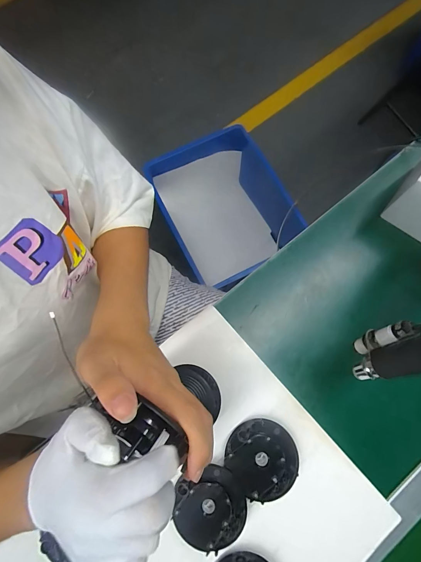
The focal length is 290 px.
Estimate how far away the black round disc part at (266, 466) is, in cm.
38.4
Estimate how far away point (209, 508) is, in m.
0.36
